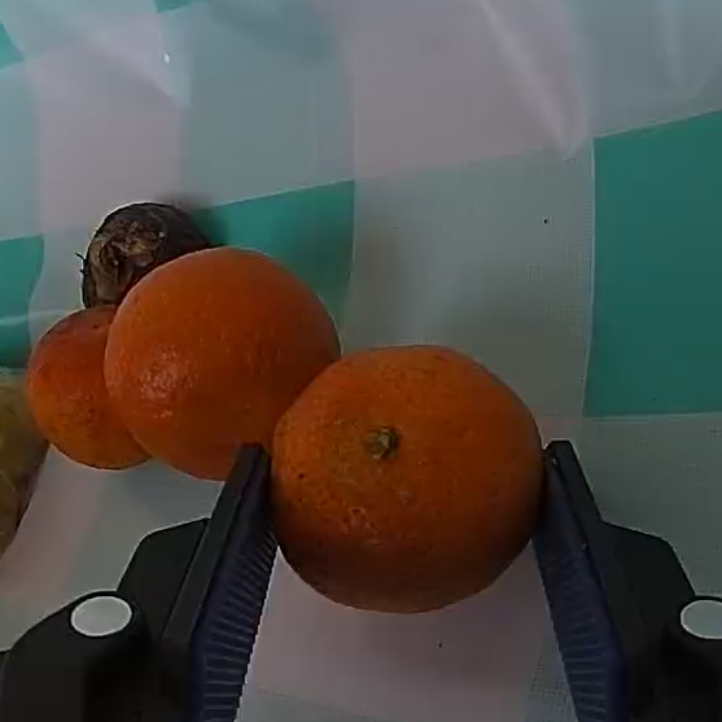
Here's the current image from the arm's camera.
For a 5.1 cm opening, is the orange at (408, 462) narrow enough? -> yes
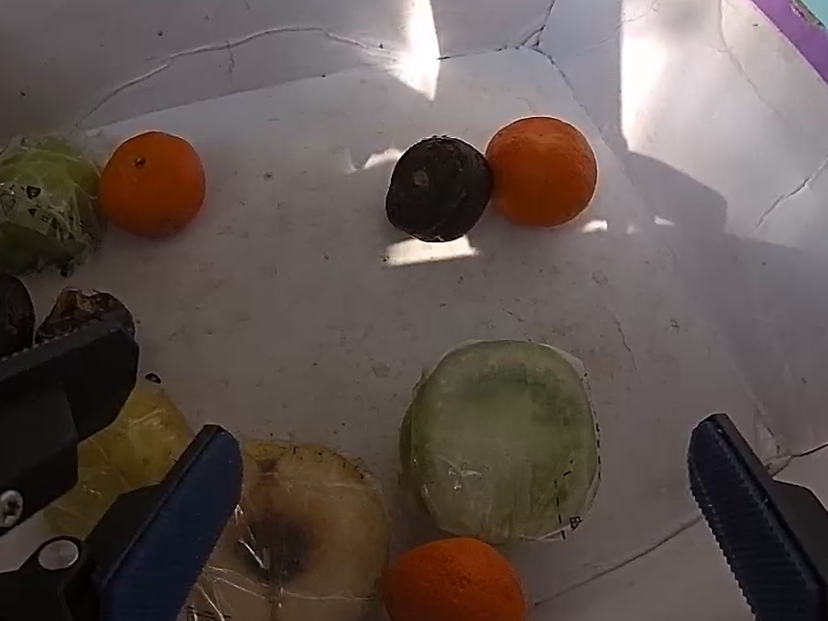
For a 2 cm opening, is the orange fruit at (542, 162) narrow enough? -> no
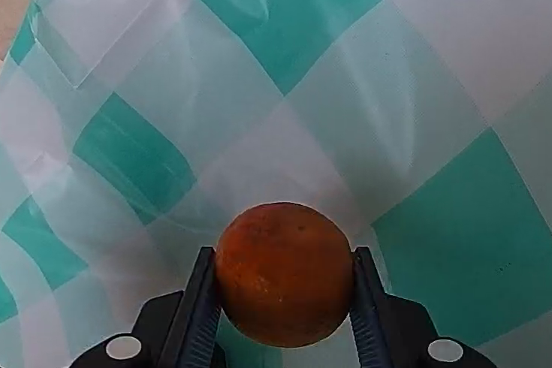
For a 2 cm opening, is the brown fruit narrow enough? -> no
